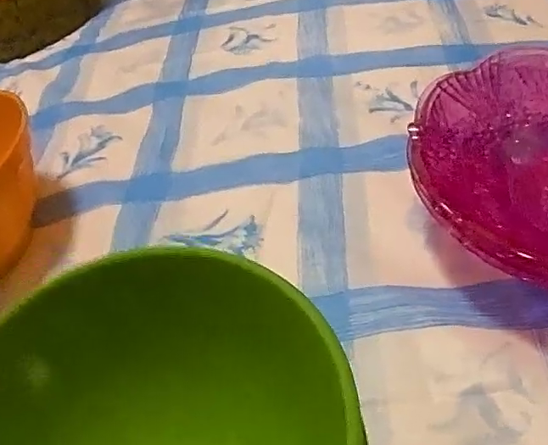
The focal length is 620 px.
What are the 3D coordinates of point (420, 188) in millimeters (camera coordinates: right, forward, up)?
(68, 294, 17)

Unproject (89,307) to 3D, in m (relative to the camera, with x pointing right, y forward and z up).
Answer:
(-0.060, 0.199, -0.026)

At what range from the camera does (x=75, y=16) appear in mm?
645

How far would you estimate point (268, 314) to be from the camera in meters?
0.18

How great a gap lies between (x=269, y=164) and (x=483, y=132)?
0.435ft

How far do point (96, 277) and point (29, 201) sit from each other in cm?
20.9

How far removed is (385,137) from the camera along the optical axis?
0.40m

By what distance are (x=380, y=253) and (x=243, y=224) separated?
83 millimetres

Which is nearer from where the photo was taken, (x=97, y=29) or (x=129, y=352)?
(x=129, y=352)

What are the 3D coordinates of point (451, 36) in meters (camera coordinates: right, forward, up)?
(0.136, 0.476, 0.151)

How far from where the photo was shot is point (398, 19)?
1.669 feet

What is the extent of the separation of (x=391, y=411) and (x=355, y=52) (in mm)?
306

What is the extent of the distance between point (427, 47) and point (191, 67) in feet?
0.62

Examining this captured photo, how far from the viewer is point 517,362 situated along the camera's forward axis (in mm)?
264

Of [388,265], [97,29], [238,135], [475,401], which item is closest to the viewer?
[475,401]

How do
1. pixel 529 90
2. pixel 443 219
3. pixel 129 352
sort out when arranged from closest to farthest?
pixel 129 352 → pixel 443 219 → pixel 529 90

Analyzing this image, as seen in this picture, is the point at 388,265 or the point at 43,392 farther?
the point at 388,265

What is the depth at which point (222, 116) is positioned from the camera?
0.45 meters

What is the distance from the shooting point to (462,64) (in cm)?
44.3

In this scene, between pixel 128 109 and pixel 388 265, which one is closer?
pixel 388 265

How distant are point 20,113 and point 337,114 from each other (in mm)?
204

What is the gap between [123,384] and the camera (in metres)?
0.21

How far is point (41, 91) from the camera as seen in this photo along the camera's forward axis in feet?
1.80
